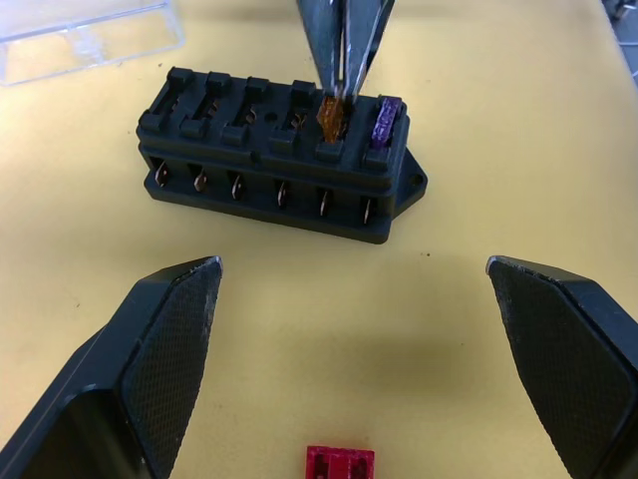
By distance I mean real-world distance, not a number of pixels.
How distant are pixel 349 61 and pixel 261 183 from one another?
0.167 ft

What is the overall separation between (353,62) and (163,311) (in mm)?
76

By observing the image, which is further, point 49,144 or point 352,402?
point 49,144

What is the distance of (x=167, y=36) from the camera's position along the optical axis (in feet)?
0.66

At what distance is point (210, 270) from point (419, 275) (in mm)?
70

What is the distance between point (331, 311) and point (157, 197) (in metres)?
0.08

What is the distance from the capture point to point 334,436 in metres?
0.11

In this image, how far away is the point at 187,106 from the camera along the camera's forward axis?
0.442ft

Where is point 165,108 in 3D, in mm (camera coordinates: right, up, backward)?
(-54, 46, -137)

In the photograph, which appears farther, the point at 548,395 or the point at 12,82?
the point at 12,82

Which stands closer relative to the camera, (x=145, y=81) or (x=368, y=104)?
(x=368, y=104)

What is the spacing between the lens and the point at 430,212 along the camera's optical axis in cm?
14.4

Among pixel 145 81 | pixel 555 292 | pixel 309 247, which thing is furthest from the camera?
pixel 145 81

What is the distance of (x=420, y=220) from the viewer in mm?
143

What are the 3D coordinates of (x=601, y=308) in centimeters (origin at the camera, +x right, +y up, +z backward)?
(4.9, -1.2, -6.7)

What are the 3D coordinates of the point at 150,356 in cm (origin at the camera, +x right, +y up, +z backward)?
(-2.8, -1.9, -6.3)

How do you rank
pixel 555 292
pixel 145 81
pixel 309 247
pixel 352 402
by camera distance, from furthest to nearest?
pixel 145 81 → pixel 309 247 → pixel 352 402 → pixel 555 292

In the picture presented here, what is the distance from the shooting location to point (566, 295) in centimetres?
7.1

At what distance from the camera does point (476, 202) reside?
145mm

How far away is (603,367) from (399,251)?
79 millimetres

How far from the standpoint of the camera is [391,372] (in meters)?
0.12

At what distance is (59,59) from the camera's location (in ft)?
0.64

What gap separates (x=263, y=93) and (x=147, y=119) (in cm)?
4.0
